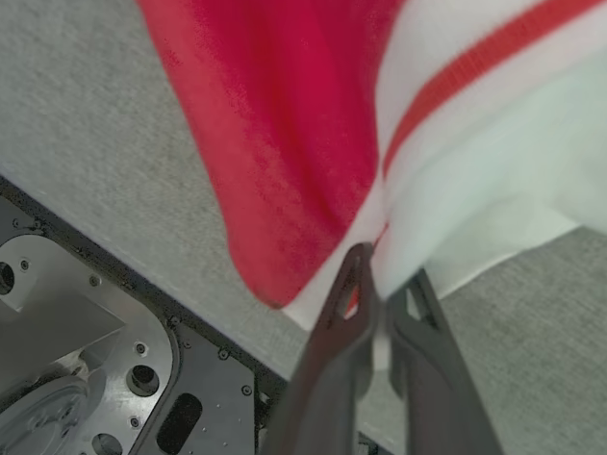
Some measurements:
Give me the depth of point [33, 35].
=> Approximately 126 mm.
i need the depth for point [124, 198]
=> That's 136 mm.
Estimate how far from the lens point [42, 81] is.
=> The depth is 130 mm.
